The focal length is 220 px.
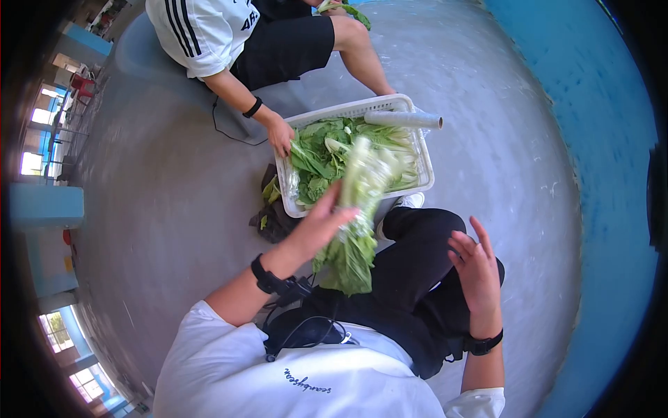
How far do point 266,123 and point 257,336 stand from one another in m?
0.57

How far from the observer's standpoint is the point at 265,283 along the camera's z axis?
1.016ft

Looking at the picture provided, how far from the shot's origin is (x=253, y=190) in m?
1.03

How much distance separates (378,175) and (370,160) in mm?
26

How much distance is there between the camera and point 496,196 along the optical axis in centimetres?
91.8

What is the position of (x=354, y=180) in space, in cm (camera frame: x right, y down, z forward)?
(2.5, -2.5, 30.6)

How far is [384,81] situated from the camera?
0.72 metres

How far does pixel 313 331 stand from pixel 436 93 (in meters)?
1.18

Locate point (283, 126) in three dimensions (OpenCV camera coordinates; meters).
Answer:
(-0.173, -0.230, 0.650)

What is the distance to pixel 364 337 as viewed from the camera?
0.36 metres

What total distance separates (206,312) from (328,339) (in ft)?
0.74

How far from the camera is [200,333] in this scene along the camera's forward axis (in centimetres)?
21.2

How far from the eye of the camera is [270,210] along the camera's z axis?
96.9 centimetres

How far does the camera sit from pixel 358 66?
2.161ft

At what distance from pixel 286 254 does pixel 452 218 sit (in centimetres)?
41.2

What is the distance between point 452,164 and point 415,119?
44.0 centimetres

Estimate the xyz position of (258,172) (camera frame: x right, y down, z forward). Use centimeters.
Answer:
(-40.2, -13.2, 105.0)

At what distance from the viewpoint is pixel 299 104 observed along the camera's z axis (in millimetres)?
874
